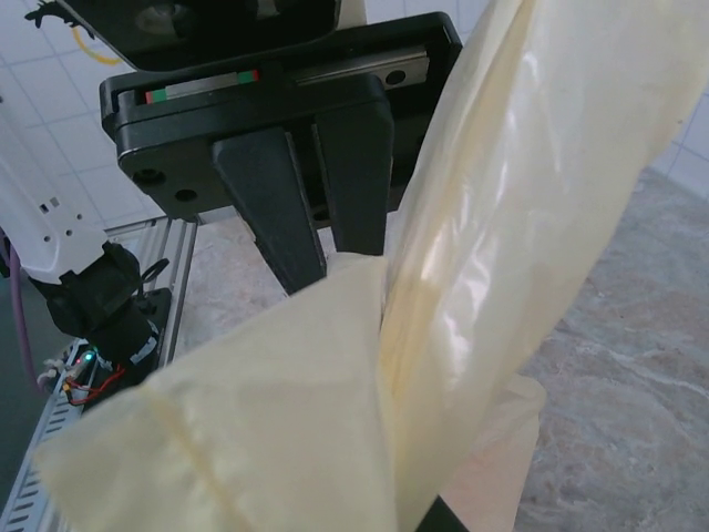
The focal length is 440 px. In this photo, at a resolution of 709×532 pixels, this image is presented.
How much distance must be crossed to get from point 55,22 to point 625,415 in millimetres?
804

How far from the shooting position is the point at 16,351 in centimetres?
55.7

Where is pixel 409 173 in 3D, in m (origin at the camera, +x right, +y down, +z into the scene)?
(0.018, -0.033, 0.154)

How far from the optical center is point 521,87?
85mm

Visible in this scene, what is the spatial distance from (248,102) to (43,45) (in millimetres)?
668

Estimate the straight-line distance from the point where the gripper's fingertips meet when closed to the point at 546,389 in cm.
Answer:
36.6

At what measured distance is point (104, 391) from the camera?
470mm

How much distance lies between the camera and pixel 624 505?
1.058 ft

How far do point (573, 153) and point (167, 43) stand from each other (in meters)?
0.088

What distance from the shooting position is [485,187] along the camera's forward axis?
87 millimetres

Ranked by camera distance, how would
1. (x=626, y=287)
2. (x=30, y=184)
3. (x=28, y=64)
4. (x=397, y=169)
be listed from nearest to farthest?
(x=397, y=169) < (x=30, y=184) < (x=626, y=287) < (x=28, y=64)

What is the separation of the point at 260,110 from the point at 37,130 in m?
0.718

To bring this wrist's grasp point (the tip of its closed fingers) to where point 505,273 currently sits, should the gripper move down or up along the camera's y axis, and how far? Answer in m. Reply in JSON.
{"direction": "up", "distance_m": 0.033}

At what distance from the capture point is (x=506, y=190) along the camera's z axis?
0.086m

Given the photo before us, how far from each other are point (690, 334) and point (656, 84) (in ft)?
1.474

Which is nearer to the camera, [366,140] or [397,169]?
[366,140]

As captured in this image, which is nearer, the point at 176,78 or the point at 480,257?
the point at 480,257

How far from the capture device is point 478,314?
0.276 feet

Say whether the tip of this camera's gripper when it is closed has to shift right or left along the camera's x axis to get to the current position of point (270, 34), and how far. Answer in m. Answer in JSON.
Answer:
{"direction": "left", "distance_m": 0.022}

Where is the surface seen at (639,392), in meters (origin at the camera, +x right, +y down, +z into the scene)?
(0.255, 0.115, 0.389)

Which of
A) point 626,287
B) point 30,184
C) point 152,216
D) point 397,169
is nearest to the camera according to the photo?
point 397,169

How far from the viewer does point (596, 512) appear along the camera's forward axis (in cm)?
32.2

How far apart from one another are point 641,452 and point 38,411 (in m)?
0.600

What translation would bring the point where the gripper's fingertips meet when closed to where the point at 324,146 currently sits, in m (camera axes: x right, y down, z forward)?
(-0.011, -0.065, 0.015)

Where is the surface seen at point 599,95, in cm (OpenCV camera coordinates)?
(4.8, -3.4, 8.5)

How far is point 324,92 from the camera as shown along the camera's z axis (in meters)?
0.111
